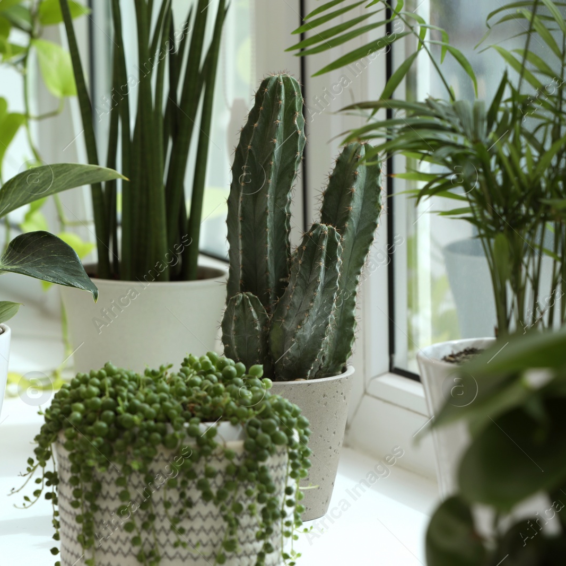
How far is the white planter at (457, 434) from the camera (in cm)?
122.0
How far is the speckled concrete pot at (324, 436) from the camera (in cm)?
136.3
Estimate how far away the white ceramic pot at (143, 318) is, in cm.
149.3
